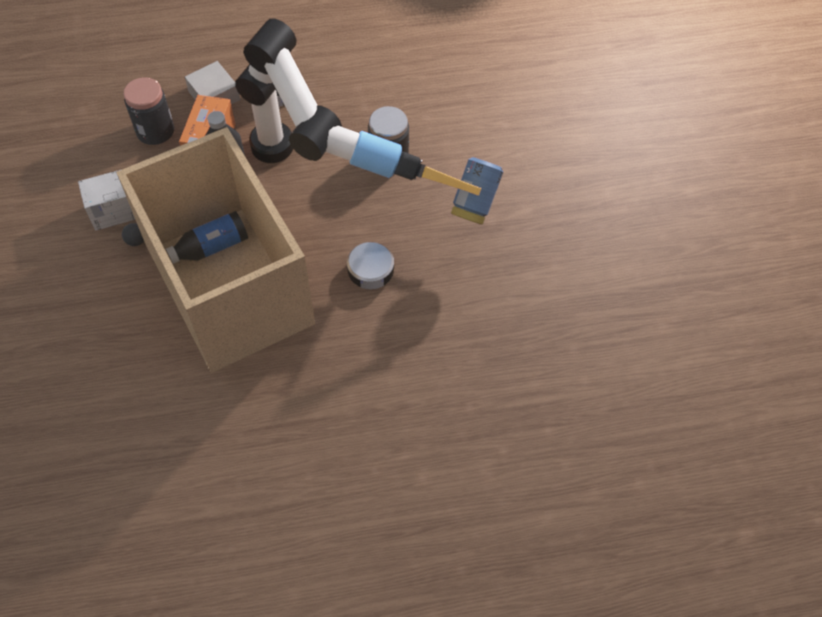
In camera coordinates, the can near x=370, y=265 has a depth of 1.73m.
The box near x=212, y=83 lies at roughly 1.93m from the camera.
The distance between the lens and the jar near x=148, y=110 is 1.82m.
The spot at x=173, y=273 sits 1.50m from the camera.
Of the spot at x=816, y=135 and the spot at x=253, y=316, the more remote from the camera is the spot at x=816, y=135.
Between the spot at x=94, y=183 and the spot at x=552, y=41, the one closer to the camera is the spot at x=94, y=183.
